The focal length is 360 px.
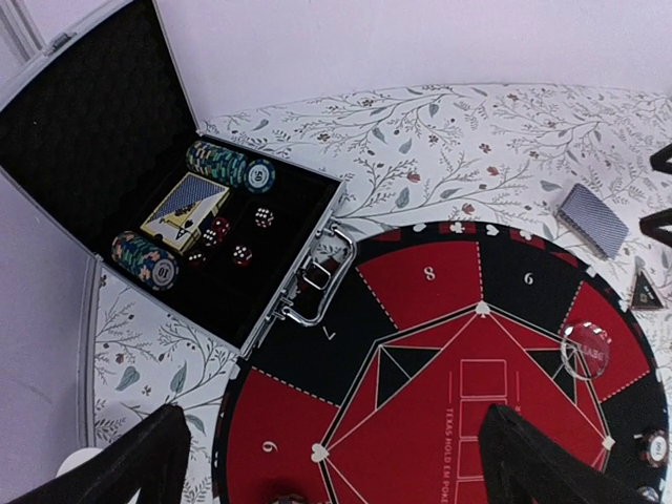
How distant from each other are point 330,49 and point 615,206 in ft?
1.44

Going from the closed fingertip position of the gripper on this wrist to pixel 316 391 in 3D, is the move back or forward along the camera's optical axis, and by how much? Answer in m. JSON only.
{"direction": "forward", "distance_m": 0.205}

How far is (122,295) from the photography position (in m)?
0.35

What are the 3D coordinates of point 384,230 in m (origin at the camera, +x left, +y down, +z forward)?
(-0.055, -0.018, 0.376)

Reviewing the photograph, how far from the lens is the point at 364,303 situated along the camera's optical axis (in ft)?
1.10

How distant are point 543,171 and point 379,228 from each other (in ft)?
0.80

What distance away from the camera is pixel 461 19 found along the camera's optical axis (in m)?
0.40

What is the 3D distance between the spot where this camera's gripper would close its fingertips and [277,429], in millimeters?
222

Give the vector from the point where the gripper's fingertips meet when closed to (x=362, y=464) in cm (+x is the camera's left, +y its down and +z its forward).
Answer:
(-2.5, 13.2, 17.1)

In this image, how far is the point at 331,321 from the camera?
1.078ft

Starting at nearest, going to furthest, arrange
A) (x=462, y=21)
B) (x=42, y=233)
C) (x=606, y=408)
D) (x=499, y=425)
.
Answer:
(x=499, y=425) → (x=606, y=408) → (x=42, y=233) → (x=462, y=21)

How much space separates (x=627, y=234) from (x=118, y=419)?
0.63m

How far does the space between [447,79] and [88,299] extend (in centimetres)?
59.0

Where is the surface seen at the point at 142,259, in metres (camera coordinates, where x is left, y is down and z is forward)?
(0.189, 0.012, 0.322)

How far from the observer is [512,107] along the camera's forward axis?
1.543 ft

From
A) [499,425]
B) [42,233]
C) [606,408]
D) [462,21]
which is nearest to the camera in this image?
[499,425]

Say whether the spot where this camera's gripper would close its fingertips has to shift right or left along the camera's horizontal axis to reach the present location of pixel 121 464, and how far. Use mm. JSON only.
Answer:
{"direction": "left", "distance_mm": 46}

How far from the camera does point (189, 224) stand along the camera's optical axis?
355 mm

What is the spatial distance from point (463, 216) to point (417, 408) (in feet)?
0.69

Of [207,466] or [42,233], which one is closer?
[207,466]

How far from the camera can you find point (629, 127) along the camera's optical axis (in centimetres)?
45.8

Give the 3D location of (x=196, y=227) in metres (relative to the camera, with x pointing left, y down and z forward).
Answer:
(0.141, -0.021, 0.354)

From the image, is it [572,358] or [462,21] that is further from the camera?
[462,21]

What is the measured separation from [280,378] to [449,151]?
0.33 m

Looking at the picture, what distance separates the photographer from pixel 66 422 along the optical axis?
29.9 cm

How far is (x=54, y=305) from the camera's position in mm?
335

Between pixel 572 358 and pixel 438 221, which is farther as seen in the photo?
pixel 438 221
